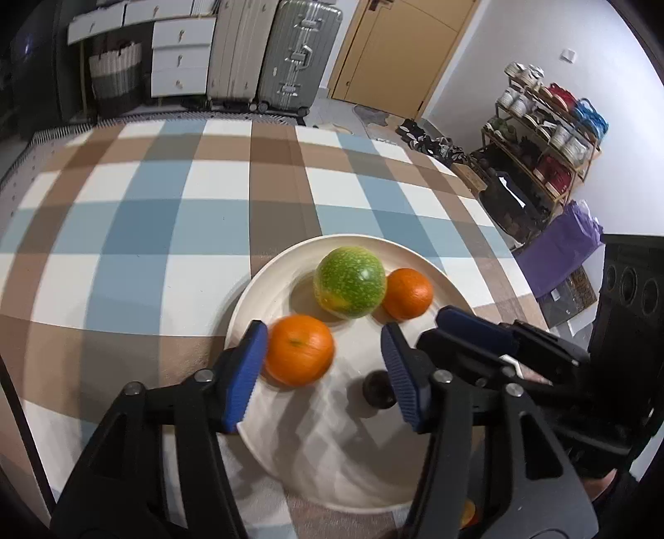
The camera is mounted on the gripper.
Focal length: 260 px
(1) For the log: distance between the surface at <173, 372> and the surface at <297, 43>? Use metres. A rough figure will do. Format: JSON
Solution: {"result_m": 1.81}
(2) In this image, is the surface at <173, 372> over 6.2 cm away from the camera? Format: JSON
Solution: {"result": true}
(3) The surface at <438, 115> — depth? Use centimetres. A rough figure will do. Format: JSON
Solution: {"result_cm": 227}
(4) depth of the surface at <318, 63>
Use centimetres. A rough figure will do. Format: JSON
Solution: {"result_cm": 136}
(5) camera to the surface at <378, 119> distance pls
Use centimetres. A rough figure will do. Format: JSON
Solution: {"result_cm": 218}
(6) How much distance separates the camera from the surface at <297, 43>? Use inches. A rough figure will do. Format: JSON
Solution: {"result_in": 47}
